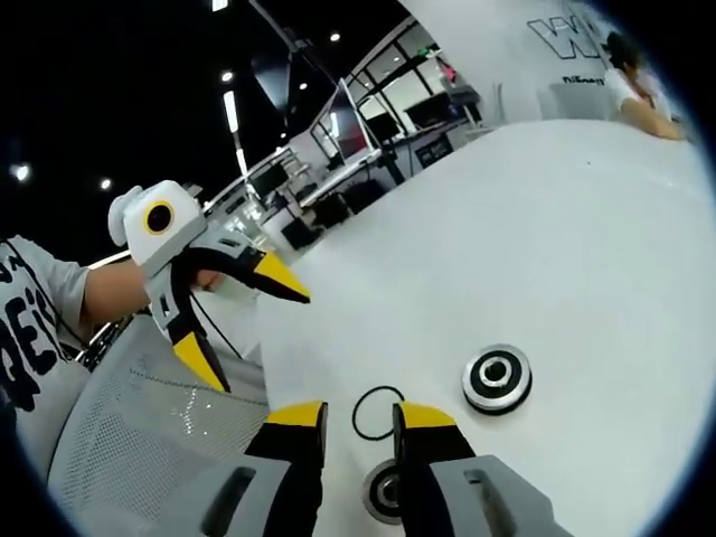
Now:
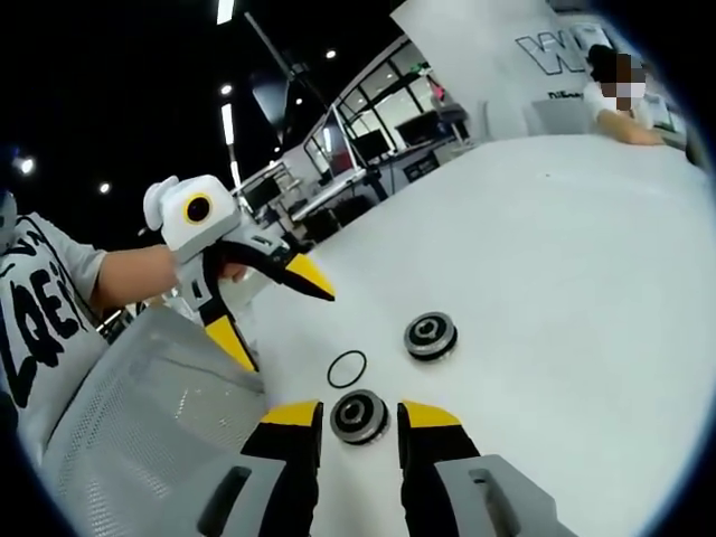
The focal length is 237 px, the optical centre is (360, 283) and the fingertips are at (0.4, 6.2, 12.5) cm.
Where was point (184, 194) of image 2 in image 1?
[144, 203]
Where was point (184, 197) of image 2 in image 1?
[144, 207]
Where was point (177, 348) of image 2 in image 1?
[162, 365]
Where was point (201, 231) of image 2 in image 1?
[166, 240]
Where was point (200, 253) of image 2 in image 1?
[169, 263]
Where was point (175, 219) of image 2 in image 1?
[137, 232]
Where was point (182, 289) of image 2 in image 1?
[152, 304]
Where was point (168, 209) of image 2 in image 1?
[129, 222]
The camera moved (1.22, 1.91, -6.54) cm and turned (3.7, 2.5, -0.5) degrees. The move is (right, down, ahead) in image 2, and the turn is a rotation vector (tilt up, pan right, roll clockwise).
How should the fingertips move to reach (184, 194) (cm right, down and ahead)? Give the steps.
Match in image 1: (144, 203)
Lens distortion: too large to triangulate
Depth ≈ 14.5 cm
Right of the camera ≈ -14.6 cm
Down from the camera ≈ -7.4 cm
Offset = (right, down, depth) − fingertips = (-14.6, -7.4, 14.5) − (0.4, 6.2, 12.5) = (-15.0, -13.6, 2.0) cm
Between the fingers? no
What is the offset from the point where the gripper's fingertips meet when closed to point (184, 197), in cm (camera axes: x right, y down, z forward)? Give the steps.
Match in image 1: (144, 207)
Lens distortion: too large to triangulate
Depth ≈ 14.6 cm
Right of the camera ≈ -14.6 cm
Down from the camera ≈ -7.1 cm
Offset = (right, down, depth) − fingertips = (-14.6, -7.1, 14.6) − (0.4, 6.2, 12.5) = (-15.0, -13.3, 2.1) cm
Between the fingers? no
